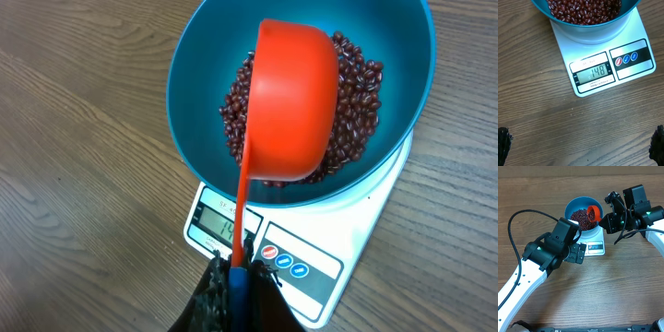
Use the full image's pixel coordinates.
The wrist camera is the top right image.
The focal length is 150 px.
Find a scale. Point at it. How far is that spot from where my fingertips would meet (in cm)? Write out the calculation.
Where the fingertips would meet: at (581, 136), depth ≈ 9.5 cm
Scale: at (635, 34), depth ≈ 26.0 cm
Ahead = object depth − fingertip depth = 26.0 − 9.5 = 16.5 cm
Right of the fingertips ≈ 9.1 cm
Down from the fingertips ≈ -11.9 cm
Total distance = √(ahead² + right² + down²) = √(16.5² + 9.1² + (-11.9)²) = 22.3 cm
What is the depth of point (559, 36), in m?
0.26
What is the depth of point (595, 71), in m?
0.26
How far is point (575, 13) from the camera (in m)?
0.23
